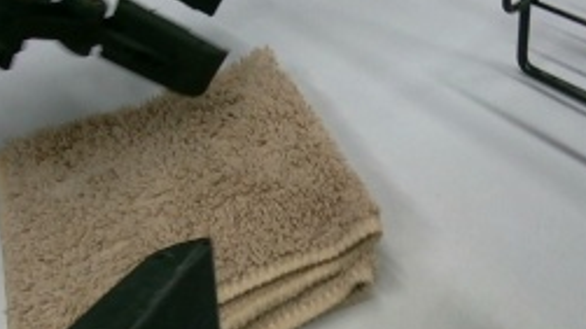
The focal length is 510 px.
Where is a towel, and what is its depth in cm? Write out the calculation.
Position in the image: (218, 166)
Edges: (7, 294), (349, 167)
Apparent span = √((349 - 7)² + (294 - 167)²) = 365 px
True span ≈ 12.8 cm
Distance from the camera = focal length · true span / apparent span = 510 · 12.8 / 365 = 17.9 cm
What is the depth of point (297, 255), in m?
0.160
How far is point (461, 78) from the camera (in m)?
0.221
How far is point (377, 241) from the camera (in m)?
0.180
